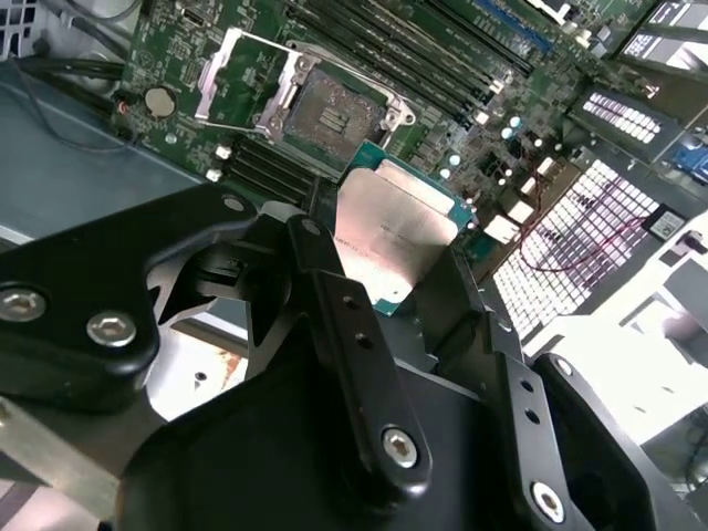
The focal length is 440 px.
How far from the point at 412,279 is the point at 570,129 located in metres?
0.23

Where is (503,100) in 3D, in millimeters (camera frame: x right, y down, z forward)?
(107, -115, 309)

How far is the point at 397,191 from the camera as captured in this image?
0.462 ft

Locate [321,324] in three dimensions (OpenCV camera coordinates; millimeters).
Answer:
(-6, 11, 80)

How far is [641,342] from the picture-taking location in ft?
1.50

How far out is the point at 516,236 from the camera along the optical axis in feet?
1.09

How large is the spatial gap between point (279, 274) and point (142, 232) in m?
0.03

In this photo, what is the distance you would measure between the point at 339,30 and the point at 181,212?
24.1cm

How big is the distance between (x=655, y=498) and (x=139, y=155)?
0.35 m

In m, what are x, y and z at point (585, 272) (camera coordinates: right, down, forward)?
(0.134, 0.005, 0.251)

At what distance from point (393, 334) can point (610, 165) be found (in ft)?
0.59

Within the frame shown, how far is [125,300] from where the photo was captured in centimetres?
6.7

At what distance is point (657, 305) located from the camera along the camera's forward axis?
423mm

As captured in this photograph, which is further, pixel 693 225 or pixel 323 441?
pixel 693 225

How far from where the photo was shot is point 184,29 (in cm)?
28.9

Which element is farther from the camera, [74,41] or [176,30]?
[74,41]

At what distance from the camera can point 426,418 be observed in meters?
0.08

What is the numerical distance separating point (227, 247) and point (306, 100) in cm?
23.8

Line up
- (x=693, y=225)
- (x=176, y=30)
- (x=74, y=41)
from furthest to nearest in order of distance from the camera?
1. (x=74, y=41)
2. (x=176, y=30)
3. (x=693, y=225)

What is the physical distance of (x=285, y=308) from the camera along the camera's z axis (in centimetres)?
9.6

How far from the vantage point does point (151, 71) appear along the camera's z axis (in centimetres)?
30.3

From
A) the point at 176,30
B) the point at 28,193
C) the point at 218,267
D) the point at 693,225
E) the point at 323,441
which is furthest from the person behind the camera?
the point at 176,30

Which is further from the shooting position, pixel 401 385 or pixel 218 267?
pixel 218 267
